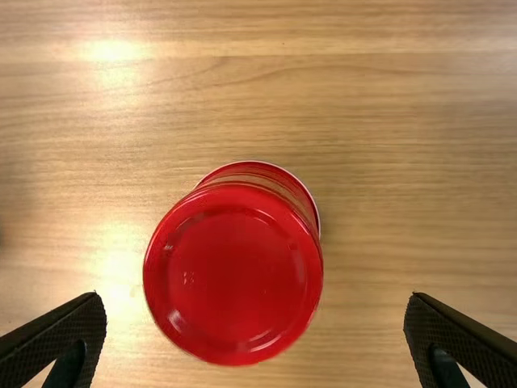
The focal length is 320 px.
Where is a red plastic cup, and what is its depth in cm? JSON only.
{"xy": [234, 263], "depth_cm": 10.6}
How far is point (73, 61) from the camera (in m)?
0.221
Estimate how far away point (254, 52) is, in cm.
21.5
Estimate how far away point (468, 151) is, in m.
0.211
